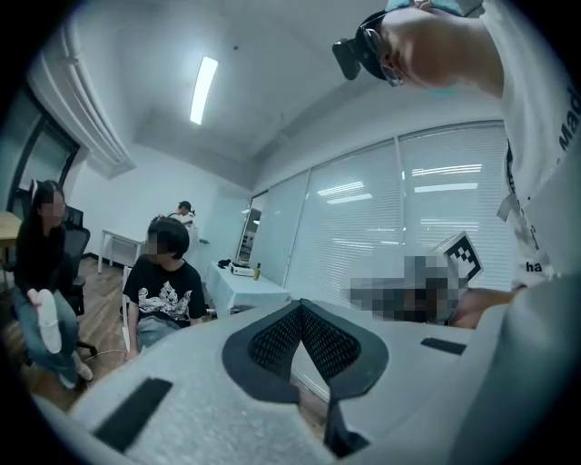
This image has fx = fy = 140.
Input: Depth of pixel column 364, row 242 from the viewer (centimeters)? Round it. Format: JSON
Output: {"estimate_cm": 94}
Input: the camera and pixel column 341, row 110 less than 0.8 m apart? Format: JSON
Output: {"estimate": false}
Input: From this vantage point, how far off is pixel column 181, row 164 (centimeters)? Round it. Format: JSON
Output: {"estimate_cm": 219}
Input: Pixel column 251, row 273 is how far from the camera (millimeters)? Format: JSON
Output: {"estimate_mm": 1546}
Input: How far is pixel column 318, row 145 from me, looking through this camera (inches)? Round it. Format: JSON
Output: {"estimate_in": 67}
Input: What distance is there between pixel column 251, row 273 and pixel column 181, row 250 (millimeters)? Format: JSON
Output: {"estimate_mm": 1030}
